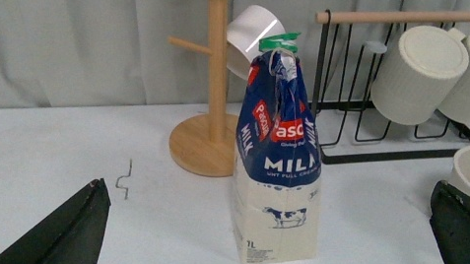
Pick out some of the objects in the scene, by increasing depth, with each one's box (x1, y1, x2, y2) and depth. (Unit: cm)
white mug: [370, 26, 468, 125], 41.5 cm
white mug: [227, 5, 286, 80], 46.6 cm

